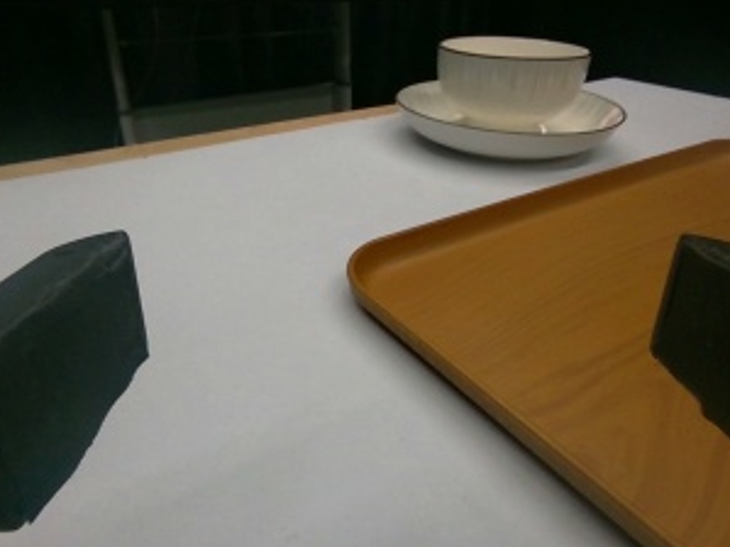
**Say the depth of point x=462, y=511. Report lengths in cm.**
14.3 cm

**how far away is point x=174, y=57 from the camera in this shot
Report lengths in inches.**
67.0 in

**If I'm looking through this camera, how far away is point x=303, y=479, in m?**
0.151 m

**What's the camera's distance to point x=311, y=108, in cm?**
195.0 cm

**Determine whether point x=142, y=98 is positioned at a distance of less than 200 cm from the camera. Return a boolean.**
True

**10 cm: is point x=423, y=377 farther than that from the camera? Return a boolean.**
True

